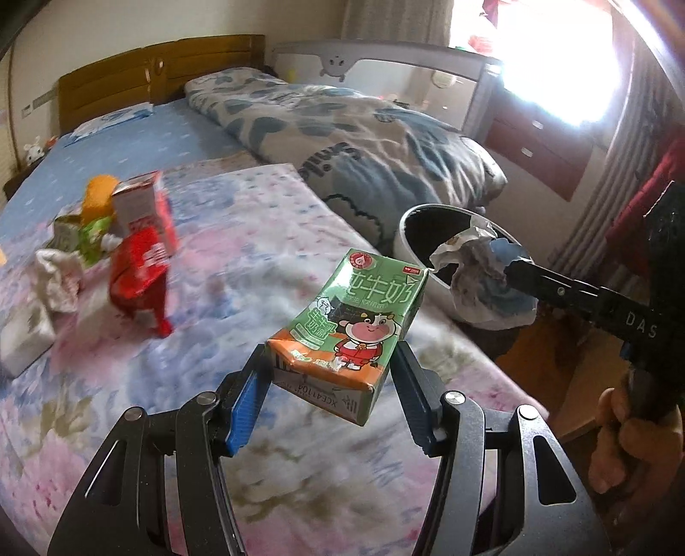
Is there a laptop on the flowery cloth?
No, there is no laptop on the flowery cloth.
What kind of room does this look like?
A bedroom
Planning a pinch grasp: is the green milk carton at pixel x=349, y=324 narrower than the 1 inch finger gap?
no
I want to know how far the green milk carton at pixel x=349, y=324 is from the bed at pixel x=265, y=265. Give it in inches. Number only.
6.0
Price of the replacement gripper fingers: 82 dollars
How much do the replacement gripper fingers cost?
The replacement gripper fingers cost 82 dollars.
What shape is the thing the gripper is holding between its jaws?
It is a rectangular box.
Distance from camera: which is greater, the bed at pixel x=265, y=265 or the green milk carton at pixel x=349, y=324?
bed
